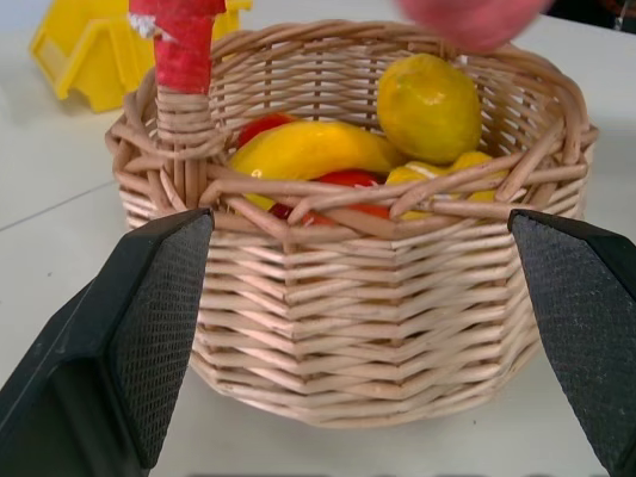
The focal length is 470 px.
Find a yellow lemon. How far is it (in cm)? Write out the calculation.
Position in the image: (430, 107)
Edge pixels: (429, 55), (429, 162)
Span in the image = 162 - 55 = 107 px
Actual span ≈ 5.5 cm
Distance = focal length * actual span / span in the image = 470 * 5.5 / 107 = 24.2 cm
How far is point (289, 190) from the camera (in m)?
0.128
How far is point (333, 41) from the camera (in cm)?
28.5
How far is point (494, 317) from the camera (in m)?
0.157
